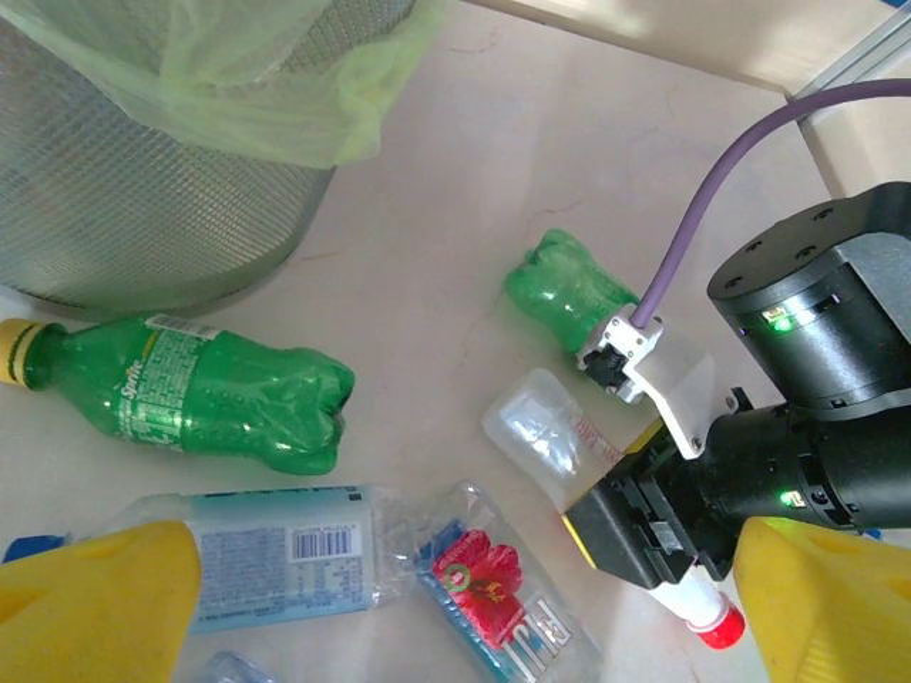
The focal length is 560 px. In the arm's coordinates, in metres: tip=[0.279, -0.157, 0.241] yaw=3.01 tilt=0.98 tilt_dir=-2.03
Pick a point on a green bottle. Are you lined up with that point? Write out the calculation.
Green bottle: pixel (162, 380)
Spot straight below the gripper: (287, 589)
Offset right in the image ≈ -0.064 m
Offset up in the image ≈ 0.081 m
Image right, in the arm's axes = (cos(yaw), sin(yaw)) = (cos(3.01), sin(3.01)) = (-0.991, 0.131)
Image up, in the arm's axes = (-sin(yaw), cos(yaw)) = (-0.131, -0.991)
Move = offset right × image right + offset up × image up = -0.064 × (-0.991, 0.131) + 0.081 × (-0.131, -0.991) = (0.053, -0.089) m
Goal = tip + move = (0.279, -0.157) + (0.053, -0.089) = (0.332, -0.246) m
Distance to move = √(0.053² + (-0.089)²) = 0.104 m
Lined up (within 0.02 m)? 0.104 ≥ 0.02, so no
